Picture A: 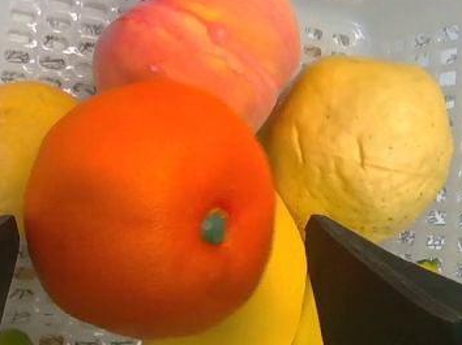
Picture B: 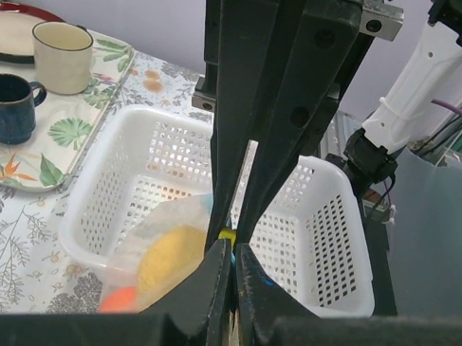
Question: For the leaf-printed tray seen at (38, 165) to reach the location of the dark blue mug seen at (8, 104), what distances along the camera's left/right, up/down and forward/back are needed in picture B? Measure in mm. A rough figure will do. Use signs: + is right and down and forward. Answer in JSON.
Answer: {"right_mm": -10, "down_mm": -73, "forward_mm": -53}

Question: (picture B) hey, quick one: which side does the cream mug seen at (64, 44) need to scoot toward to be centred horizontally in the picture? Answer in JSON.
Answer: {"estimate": "right"}

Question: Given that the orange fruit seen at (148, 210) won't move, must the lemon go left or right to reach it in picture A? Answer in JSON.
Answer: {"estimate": "left"}

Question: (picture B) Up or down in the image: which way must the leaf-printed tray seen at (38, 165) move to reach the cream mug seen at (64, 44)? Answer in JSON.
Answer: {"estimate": "up"}

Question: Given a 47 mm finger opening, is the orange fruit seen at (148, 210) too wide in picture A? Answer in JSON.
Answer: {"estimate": true}

